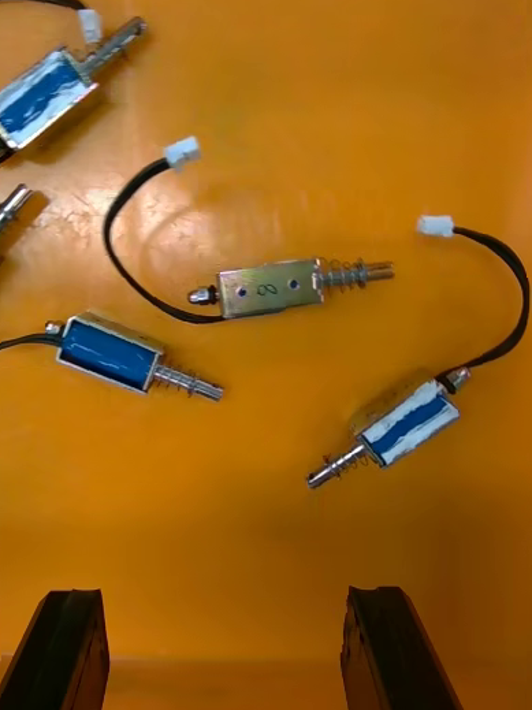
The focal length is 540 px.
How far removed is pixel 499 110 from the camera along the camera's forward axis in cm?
17.0

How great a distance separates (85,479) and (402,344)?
116 mm

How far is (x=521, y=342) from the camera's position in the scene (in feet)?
0.598

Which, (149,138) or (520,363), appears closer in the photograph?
(149,138)

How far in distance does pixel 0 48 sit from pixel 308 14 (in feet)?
0.307

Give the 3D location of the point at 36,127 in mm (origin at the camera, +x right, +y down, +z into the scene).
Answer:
(-65, -64, 147)

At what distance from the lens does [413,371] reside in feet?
0.595

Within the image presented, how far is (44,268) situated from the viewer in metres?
0.167

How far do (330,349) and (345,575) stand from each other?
81 mm

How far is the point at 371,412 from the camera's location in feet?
0.582

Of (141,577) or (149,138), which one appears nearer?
(149,138)

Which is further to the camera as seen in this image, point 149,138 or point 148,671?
point 148,671

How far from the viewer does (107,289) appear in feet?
0.556

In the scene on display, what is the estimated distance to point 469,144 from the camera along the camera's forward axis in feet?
0.560

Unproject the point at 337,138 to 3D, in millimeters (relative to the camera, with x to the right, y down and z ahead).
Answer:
(22, -67, 167)

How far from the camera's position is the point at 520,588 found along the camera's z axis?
198 mm

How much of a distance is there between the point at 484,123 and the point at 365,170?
0.129 ft

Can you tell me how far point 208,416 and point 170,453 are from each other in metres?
0.018

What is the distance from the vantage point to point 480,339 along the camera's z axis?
181 millimetres

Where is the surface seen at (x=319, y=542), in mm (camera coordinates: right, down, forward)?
(18, 66, 190)

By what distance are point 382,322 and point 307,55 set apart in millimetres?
85
